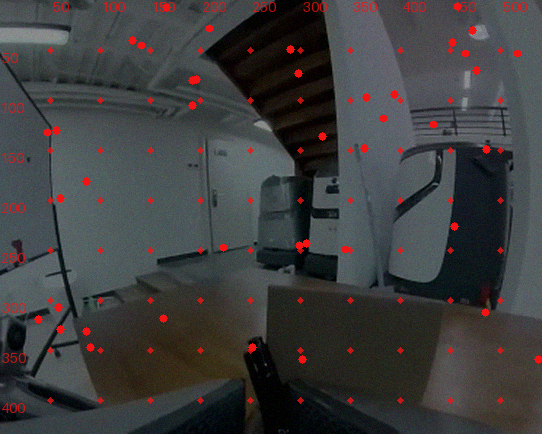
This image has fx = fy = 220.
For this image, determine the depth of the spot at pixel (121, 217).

2.84m

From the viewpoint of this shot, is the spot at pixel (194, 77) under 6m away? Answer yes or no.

yes

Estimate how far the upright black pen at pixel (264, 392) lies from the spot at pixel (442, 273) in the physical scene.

1.29m

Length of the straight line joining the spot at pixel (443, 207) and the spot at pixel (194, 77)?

2.90m

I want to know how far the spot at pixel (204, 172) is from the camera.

3.72m

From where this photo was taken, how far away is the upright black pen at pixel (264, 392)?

0.08m

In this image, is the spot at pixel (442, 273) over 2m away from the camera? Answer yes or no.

no

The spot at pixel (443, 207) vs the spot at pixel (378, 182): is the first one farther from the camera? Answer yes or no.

no

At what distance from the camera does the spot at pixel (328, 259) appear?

1.85m

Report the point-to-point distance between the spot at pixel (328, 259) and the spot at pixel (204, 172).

2.72m

